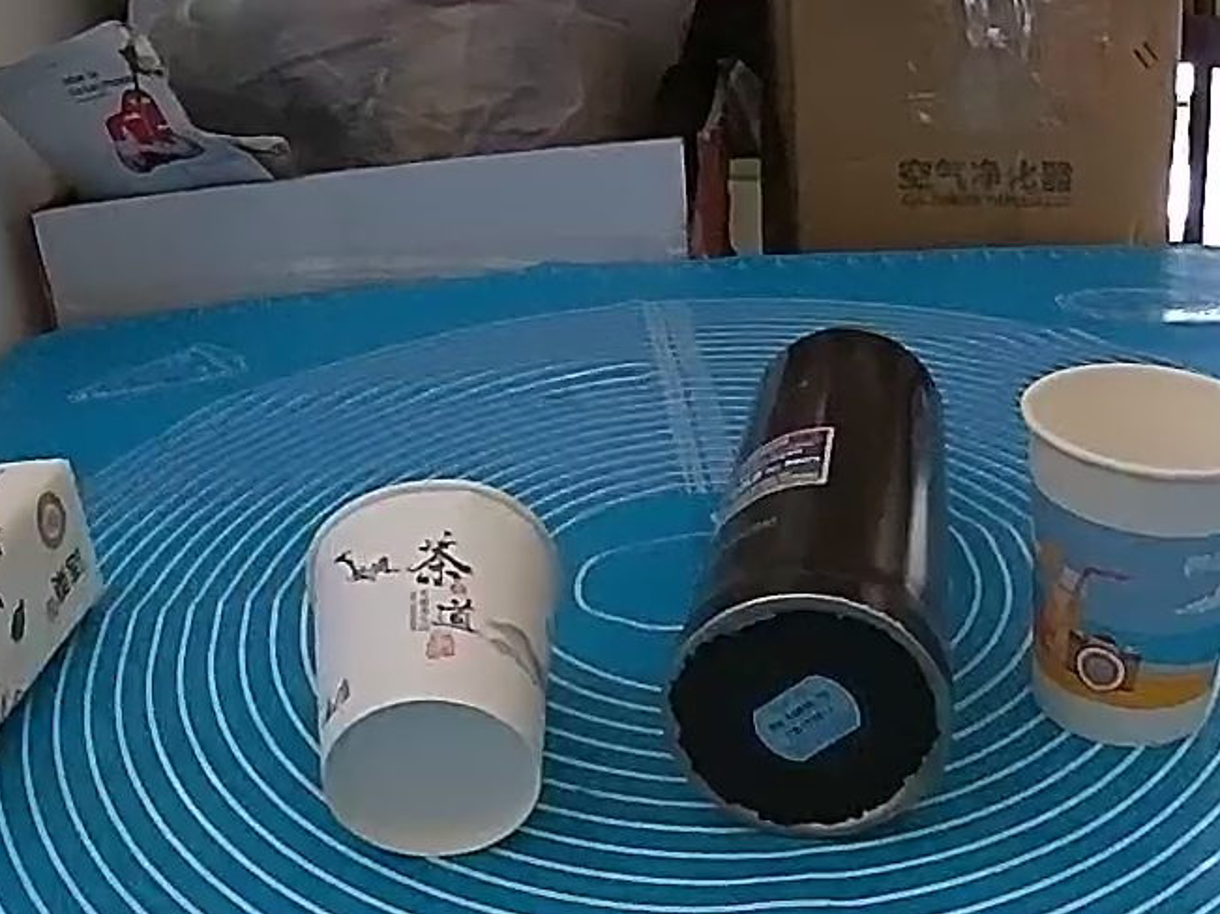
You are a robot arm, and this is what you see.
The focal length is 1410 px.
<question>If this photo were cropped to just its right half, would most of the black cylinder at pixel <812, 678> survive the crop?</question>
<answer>yes</answer>
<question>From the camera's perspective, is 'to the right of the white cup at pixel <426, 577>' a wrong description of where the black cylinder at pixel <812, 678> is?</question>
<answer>no</answer>
